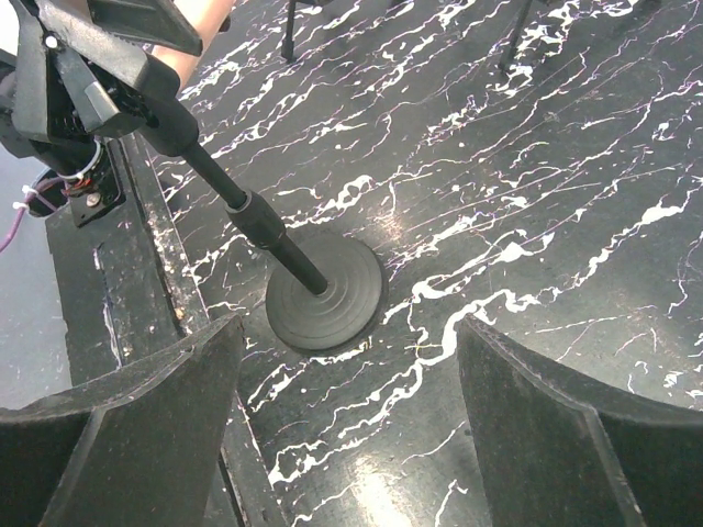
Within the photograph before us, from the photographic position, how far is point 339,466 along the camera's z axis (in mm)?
314

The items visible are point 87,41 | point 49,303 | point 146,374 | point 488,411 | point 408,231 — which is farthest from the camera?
point 49,303

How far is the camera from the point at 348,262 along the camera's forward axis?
1.229 ft

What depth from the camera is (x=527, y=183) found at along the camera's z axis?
0.366 m

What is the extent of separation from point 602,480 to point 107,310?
0.488m

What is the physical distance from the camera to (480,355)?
0.120 meters

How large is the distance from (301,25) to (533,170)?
0.377 m

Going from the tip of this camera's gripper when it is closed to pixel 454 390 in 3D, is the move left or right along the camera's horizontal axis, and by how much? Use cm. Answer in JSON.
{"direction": "right", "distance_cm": 7.6}

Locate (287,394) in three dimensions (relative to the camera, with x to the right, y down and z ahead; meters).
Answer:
(-0.053, 0.103, 0.350)

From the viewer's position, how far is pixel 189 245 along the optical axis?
0.454 m

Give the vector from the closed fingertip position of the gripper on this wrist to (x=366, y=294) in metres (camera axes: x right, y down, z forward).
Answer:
(0.013, 0.002, 0.206)

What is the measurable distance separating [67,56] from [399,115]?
346 mm

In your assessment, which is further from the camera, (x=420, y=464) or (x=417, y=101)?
(x=417, y=101)

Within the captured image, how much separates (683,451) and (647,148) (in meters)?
0.379

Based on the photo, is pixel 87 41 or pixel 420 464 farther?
pixel 420 464

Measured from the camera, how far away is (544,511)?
8.2 centimetres

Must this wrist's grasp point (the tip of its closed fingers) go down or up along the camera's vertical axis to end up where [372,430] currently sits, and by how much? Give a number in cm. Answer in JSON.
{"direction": "down", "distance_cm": 10.1}

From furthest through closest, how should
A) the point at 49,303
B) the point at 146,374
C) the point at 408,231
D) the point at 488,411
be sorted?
1. the point at 49,303
2. the point at 408,231
3. the point at 488,411
4. the point at 146,374

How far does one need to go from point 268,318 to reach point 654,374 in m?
0.290

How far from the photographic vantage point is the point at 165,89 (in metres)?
0.151

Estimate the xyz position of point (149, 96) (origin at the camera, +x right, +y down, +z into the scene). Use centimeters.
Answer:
(-6.9, -5.9, 14.6)

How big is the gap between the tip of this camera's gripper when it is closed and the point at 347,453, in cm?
20.4

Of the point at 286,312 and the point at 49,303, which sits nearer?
the point at 286,312

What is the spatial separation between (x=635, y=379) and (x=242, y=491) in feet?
0.964

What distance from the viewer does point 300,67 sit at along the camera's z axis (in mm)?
526

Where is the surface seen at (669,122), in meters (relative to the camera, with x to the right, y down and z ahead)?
(0.261, -0.120, 0.350)

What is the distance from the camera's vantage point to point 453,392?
0.312 m
